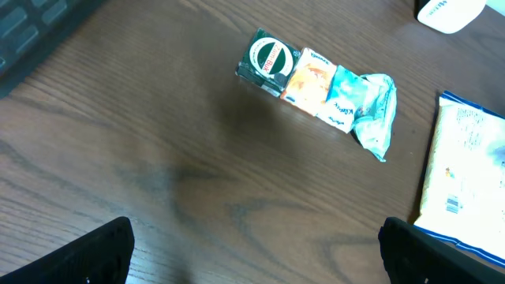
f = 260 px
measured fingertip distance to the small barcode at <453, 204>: 37 cm
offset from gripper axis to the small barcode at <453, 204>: right by 27 cm and down by 16 cm
